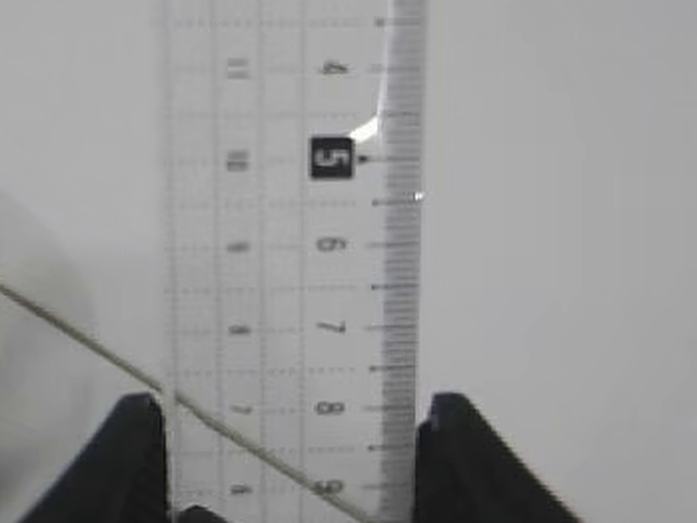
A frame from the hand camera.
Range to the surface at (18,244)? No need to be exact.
about 40 centimetres

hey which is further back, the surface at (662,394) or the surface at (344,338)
the surface at (662,394)

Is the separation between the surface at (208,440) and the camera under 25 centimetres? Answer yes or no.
yes

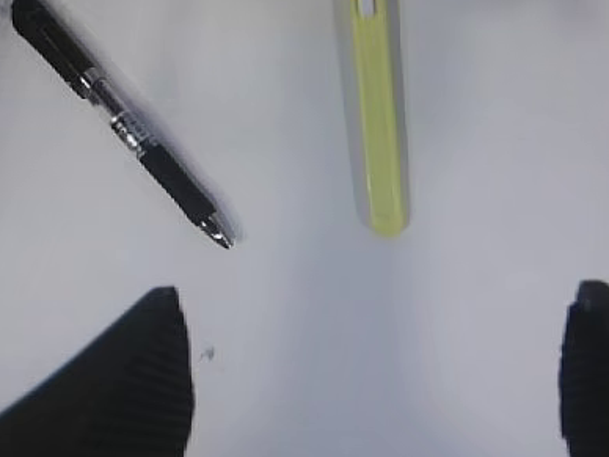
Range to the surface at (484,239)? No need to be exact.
about 32 centimetres

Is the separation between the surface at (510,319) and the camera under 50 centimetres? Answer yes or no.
yes

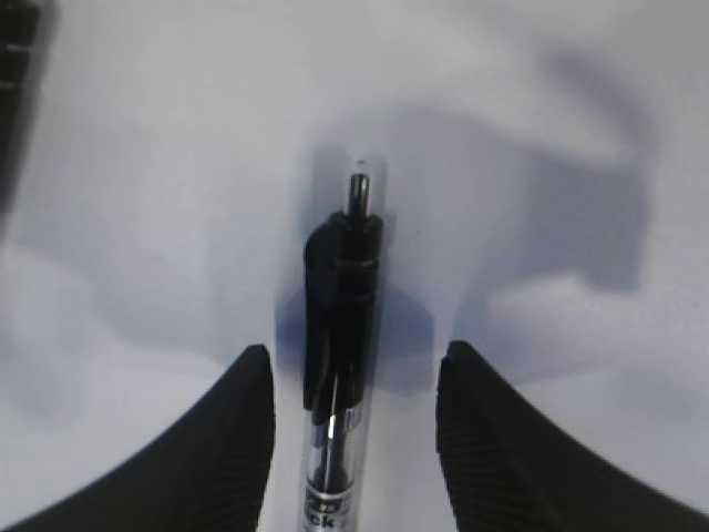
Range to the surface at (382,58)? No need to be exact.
about 10 centimetres

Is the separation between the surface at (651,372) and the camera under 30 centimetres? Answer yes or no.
yes

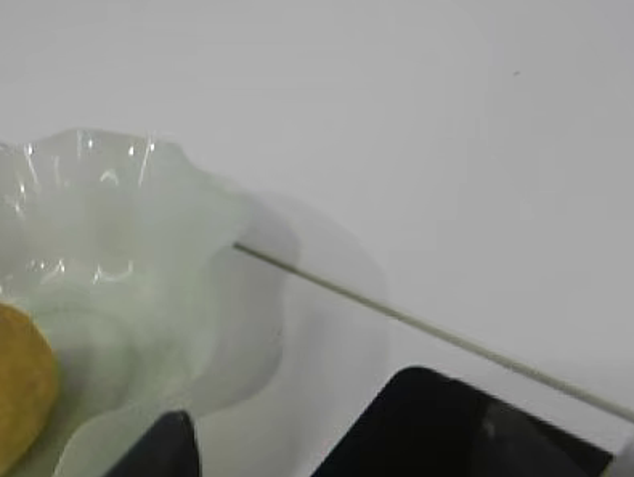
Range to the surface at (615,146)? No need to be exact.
about 35 centimetres

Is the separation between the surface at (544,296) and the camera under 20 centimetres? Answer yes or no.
no

